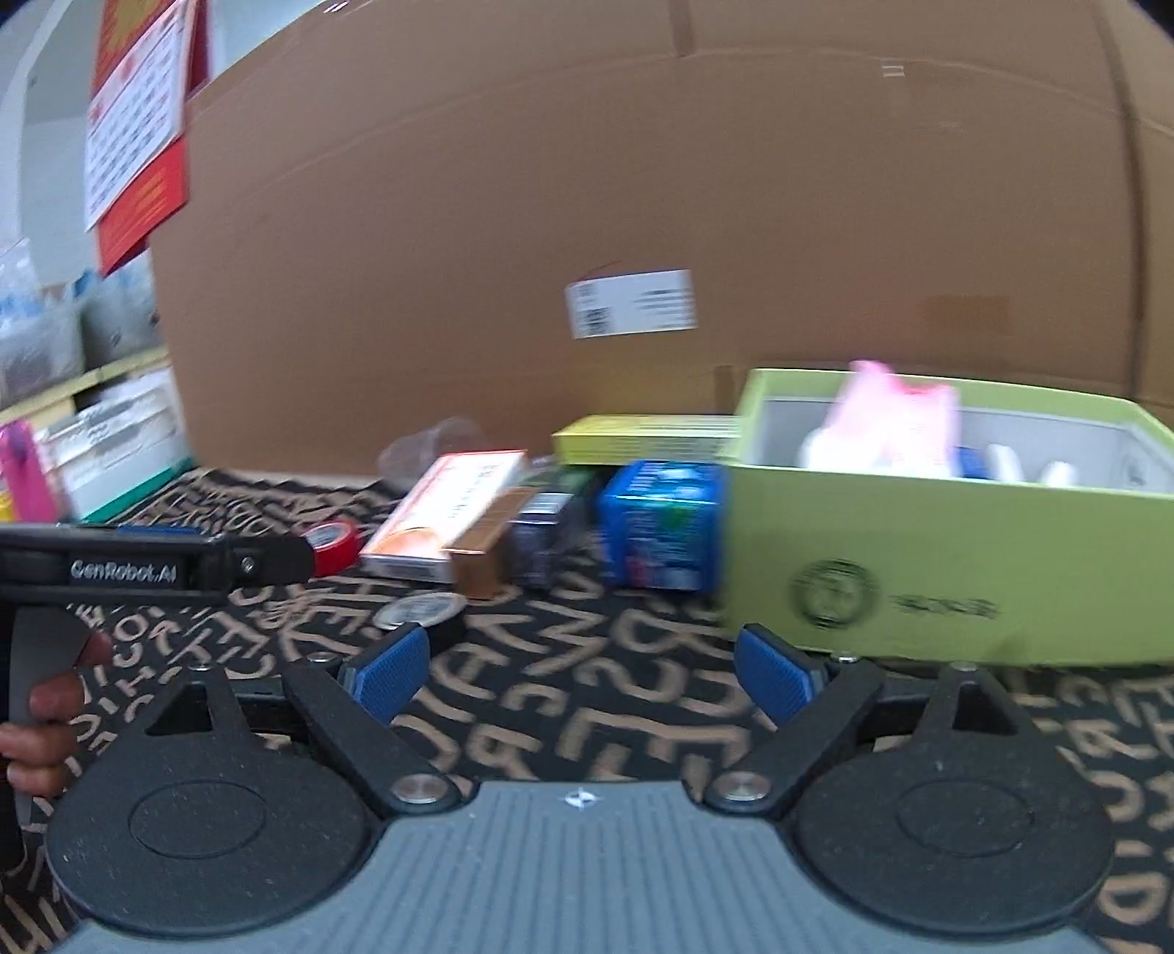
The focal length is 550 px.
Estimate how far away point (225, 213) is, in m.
0.408
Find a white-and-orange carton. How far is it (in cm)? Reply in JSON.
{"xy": [448, 514], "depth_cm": 32.5}
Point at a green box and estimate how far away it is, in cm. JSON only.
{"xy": [954, 566], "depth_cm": 16.5}
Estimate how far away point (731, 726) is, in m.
0.192
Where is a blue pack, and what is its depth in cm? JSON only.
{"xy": [661, 525], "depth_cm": 24.8}
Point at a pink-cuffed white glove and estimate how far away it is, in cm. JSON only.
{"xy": [896, 419], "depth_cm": 26.2}
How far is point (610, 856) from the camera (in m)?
0.046
